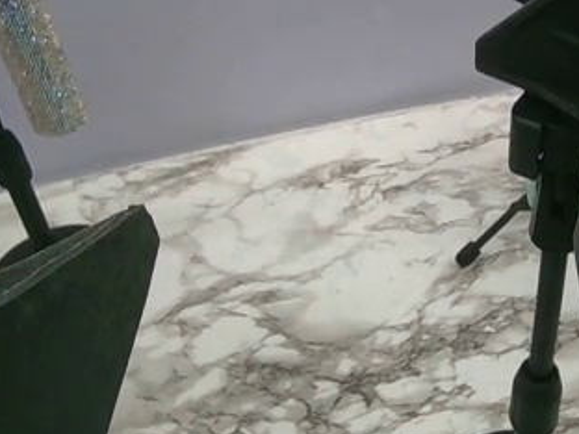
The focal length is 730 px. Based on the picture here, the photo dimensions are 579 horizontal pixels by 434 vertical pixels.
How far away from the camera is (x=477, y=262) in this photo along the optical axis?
0.603 meters

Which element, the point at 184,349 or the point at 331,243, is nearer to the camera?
the point at 184,349

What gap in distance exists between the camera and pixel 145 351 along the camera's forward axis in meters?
0.586

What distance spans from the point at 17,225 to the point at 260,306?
0.873 ft

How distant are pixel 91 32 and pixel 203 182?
17.4 cm

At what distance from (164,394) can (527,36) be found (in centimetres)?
41.5

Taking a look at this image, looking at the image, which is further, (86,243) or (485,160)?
(485,160)

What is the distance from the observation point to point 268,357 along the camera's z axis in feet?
1.852

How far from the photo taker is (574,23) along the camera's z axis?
206 mm

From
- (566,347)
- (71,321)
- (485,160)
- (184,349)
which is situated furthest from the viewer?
(485,160)

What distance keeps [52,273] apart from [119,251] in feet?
0.079

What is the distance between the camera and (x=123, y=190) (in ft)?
2.439

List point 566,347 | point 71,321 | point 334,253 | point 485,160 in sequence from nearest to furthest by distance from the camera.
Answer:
point 71,321, point 566,347, point 334,253, point 485,160

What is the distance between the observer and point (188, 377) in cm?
56.1

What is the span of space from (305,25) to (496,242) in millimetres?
285

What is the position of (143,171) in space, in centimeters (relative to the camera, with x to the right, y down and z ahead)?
(-14.4, -4.7, 76.0)

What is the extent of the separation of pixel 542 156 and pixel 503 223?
401mm

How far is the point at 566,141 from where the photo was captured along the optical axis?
0.746 ft

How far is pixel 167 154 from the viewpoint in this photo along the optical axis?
78.2 centimetres

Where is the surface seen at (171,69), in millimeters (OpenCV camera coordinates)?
(-114, -145, 724)

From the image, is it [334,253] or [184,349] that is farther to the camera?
[334,253]

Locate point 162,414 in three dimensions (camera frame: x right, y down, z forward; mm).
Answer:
(-86, 136, 542)

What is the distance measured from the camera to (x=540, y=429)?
359 mm
